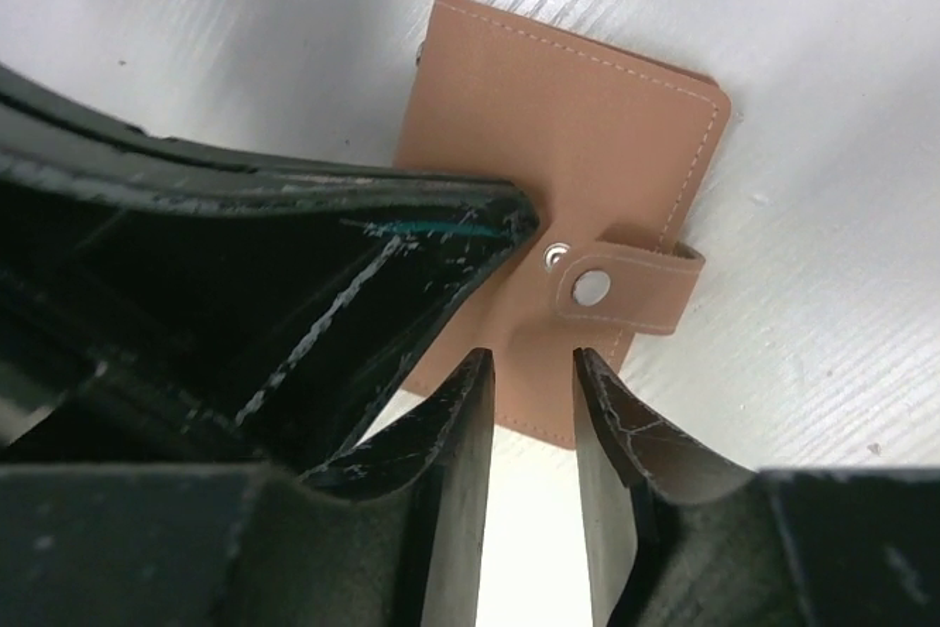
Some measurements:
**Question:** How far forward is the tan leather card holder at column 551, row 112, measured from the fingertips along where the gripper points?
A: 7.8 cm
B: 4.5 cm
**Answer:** B

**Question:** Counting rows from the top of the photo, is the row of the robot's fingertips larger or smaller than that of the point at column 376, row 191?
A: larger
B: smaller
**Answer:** A

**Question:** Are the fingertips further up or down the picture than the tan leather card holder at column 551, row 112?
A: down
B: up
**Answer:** A

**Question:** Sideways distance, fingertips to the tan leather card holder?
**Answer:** right by 0.5 cm

